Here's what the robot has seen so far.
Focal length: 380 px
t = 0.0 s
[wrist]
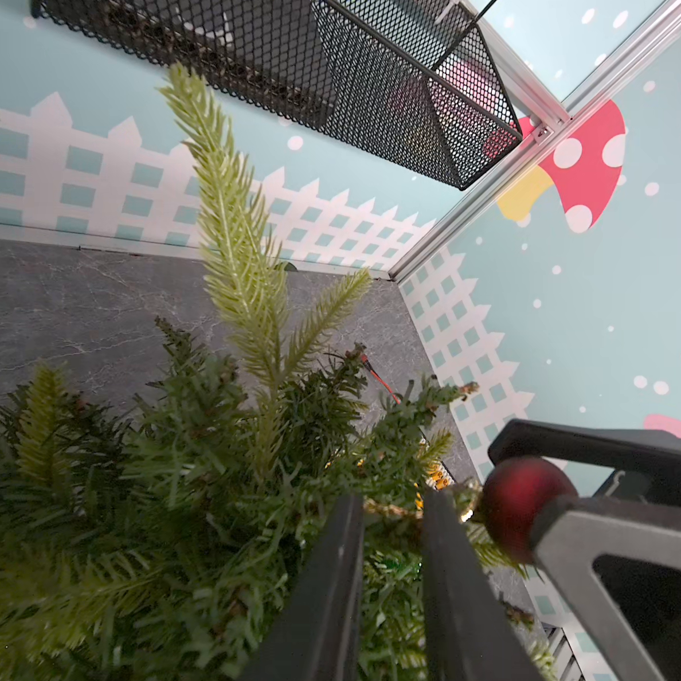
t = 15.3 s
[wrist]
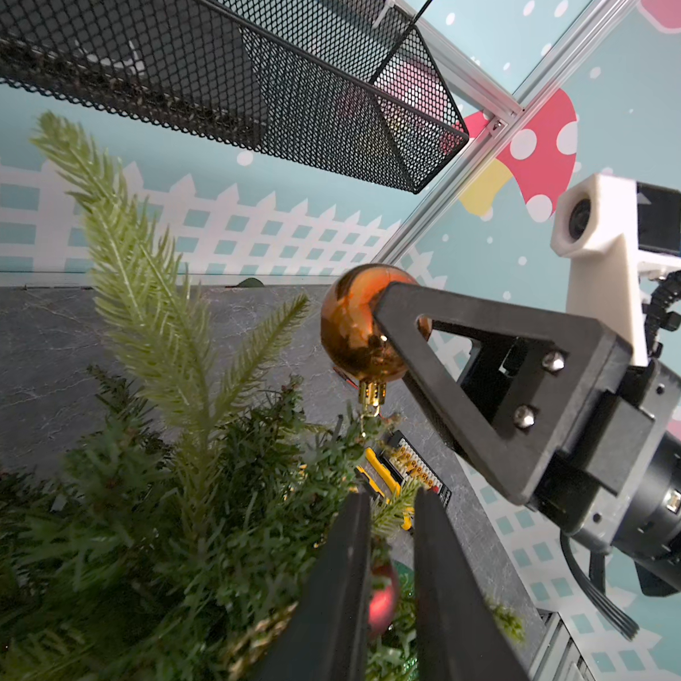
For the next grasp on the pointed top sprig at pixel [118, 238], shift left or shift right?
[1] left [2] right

1

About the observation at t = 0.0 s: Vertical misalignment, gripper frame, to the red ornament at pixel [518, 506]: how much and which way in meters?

0.003 m up.

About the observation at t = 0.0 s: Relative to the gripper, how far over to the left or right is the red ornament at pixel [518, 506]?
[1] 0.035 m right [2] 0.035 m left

1

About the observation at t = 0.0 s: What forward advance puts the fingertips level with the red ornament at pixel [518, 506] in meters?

0.010 m.

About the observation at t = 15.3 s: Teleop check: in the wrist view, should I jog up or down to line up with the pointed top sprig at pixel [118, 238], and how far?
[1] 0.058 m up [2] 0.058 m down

1

